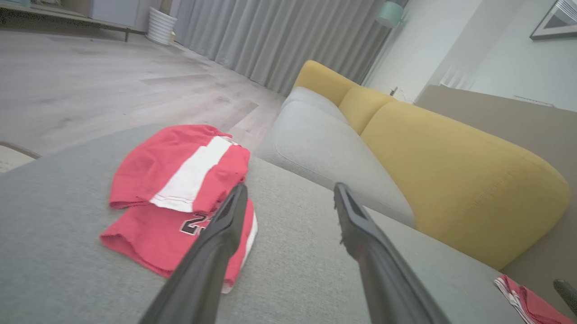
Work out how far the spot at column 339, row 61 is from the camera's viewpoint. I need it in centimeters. 343.7 cm
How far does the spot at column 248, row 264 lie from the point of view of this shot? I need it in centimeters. 23.5 cm
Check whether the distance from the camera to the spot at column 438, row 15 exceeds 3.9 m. no
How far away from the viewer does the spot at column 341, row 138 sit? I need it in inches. 40.3 in
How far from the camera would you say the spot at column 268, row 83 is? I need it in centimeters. 362.5 cm
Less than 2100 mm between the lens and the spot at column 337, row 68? no
